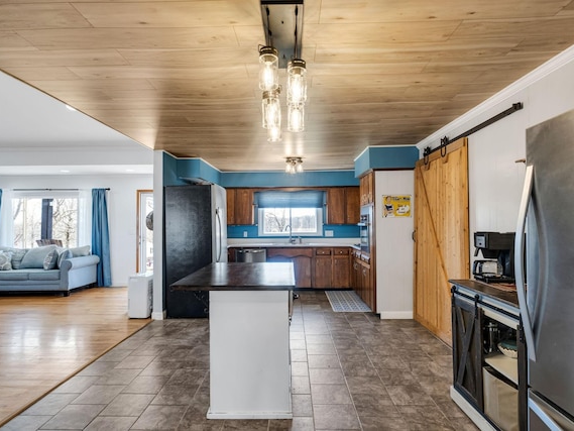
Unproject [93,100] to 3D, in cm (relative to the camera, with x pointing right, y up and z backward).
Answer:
(-161, 95, -269)

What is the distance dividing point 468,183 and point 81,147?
20.2ft

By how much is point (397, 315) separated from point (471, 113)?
2.69 m

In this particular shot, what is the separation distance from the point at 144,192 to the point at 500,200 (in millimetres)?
6759

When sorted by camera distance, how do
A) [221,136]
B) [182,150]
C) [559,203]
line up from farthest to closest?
[182,150] > [221,136] > [559,203]

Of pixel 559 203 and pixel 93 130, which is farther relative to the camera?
pixel 93 130

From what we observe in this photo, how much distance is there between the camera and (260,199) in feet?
22.4

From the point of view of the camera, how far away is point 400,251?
14.6 ft

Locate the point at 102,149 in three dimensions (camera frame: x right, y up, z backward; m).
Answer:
(-3.35, 1.19, -5.88)

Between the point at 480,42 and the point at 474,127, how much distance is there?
135 cm

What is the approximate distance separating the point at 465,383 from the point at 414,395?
42 centimetres

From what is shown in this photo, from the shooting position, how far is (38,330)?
409 cm

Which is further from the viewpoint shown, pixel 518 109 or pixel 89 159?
pixel 89 159

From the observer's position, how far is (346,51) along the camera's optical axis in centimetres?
197

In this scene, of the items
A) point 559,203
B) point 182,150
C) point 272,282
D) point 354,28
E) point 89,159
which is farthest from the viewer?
point 89,159

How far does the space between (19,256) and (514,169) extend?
809 centimetres

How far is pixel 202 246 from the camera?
14.9ft

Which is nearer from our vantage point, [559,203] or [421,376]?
[559,203]

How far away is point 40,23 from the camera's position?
1.64 meters

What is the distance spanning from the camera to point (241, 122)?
133 inches

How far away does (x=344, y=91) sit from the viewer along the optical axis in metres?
2.59

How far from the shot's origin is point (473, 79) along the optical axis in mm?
2425

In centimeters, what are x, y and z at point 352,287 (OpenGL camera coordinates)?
(124, -135, -617)
